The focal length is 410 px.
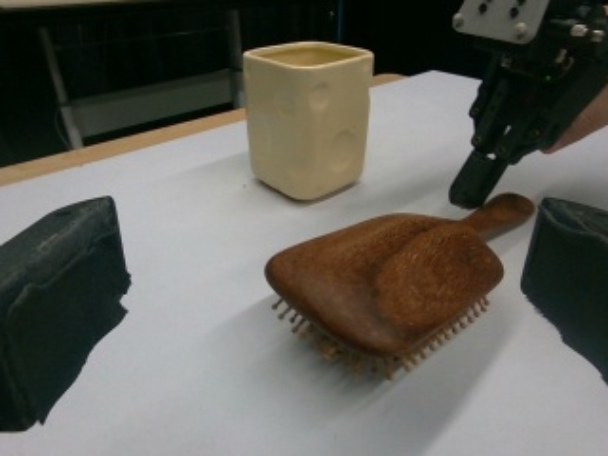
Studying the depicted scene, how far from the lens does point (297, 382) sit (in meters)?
0.200

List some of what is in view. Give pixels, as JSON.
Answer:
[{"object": "hairbrush", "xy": [388, 282]}]

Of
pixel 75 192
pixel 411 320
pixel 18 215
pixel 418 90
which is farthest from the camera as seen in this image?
pixel 418 90

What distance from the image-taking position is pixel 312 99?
290 millimetres

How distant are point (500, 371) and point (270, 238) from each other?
0.554 feet

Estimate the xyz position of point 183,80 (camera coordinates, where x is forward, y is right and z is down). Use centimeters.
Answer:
(182.2, -53.7, -65.6)

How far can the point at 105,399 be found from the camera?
190 mm

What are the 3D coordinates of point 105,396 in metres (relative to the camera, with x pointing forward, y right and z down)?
(0.192, -0.094, 0.079)

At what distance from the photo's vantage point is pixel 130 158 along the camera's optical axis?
1.393ft

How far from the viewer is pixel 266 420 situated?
0.601 feet

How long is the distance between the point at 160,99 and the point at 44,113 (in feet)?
1.497

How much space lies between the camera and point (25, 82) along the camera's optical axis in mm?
1400

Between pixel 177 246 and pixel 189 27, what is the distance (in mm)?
1852

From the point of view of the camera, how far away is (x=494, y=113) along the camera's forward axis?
289 mm

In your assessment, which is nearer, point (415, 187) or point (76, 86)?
point (415, 187)

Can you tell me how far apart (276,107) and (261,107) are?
2.0 centimetres

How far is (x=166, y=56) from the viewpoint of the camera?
185.8 centimetres

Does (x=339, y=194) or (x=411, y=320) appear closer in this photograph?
(x=411, y=320)
